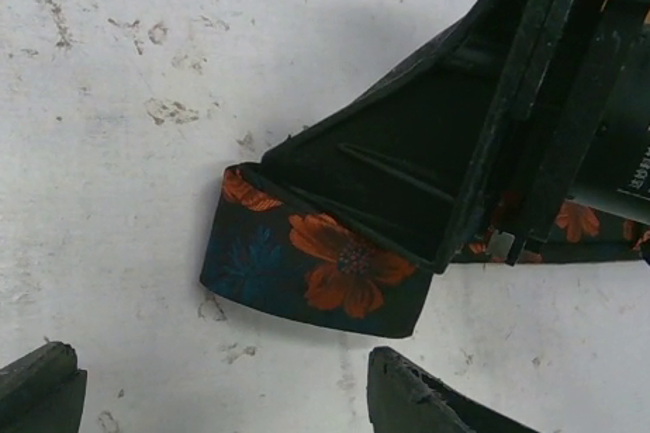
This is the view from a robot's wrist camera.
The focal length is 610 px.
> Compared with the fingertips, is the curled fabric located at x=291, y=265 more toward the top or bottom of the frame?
top
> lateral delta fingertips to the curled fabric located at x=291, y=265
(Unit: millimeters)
23 to the right
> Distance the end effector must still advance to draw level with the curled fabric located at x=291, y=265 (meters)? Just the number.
0.064
